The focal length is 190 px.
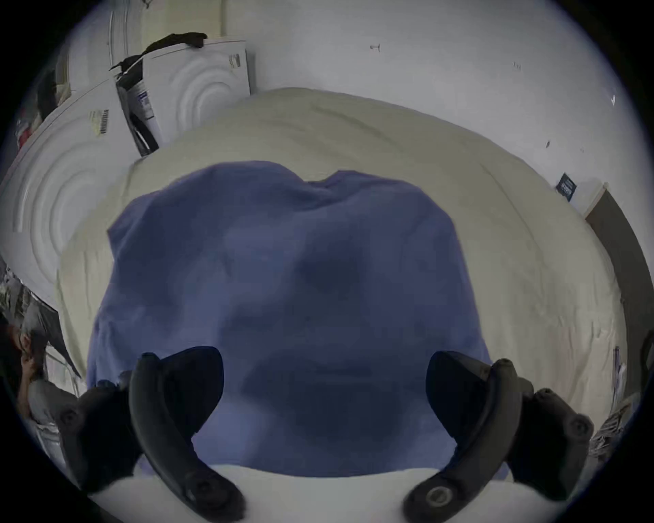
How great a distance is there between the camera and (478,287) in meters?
0.14

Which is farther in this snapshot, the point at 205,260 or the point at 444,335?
the point at 205,260

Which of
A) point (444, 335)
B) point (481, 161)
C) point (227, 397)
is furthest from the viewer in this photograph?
point (481, 161)

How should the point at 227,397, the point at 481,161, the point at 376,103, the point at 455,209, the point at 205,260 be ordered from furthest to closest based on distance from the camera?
the point at 376,103 → the point at 481,161 → the point at 455,209 → the point at 205,260 → the point at 227,397

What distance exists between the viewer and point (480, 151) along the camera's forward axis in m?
0.39

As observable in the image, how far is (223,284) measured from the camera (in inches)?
5.35

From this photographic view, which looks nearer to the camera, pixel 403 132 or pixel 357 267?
pixel 357 267

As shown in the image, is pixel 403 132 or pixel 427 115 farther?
pixel 427 115

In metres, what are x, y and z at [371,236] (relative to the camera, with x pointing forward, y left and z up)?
(0.161, -0.038, 0.022)

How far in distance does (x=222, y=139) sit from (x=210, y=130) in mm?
121

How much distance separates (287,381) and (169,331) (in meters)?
0.10

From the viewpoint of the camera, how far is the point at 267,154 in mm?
251

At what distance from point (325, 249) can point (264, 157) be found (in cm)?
19.3

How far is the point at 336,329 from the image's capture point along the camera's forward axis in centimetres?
12.3

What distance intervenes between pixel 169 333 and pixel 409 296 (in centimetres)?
18.9

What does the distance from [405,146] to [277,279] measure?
320 millimetres

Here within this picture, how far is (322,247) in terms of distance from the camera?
0.15m

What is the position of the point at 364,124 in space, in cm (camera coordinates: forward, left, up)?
(34.5, -8.0, 29.9)

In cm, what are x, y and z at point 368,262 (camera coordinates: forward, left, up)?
(14.9, -3.2, 0.0)

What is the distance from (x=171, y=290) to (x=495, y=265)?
31.4cm

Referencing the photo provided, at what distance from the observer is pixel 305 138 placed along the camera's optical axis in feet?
0.94

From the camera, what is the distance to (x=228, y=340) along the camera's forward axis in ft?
0.38

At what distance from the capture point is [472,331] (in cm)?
12.3
